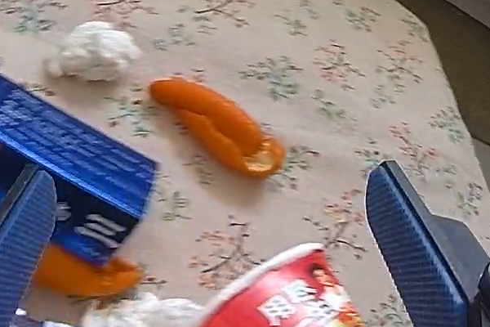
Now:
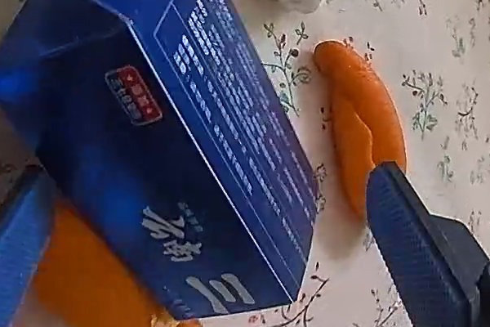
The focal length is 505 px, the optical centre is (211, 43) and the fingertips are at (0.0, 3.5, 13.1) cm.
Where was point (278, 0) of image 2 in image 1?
[105, 79]
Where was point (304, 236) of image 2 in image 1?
[142, 187]
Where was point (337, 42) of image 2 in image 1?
[161, 80]
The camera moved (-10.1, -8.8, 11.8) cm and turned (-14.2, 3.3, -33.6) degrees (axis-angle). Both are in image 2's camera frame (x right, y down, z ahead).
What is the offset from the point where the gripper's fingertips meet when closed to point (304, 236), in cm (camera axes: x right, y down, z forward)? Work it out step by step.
Match in image 1: (142, 187)
Lens distortion: noticeable, but triangulation still works here
Corrected for the turn = (142, 187) rotated by (14.2, -3.3, 33.6) degrees = (84, -3)
Shift in y = -3 - 236 = -239 px
Pixels from centre = -3 - 43 = -46 px
Depth = (focal length × move down - pixels from centre × move ahead) / shift = (505 × (-8.8) - (-46) × 11.8) / (-239) = (-4444 - (-542.8)) / (-239) = -3901.2 / (-239) = 16.3 cm
Right of the camera ≈ 3.2 cm
Down from the camera ≈ 6.6 cm
From the fingertips = (right, down, depth) - fingertips = (3.2, 6.6, 16.3) - (0.0, 3.5, 13.1) = (3.2, 3.1, 3.2) cm
Between the fingers? no
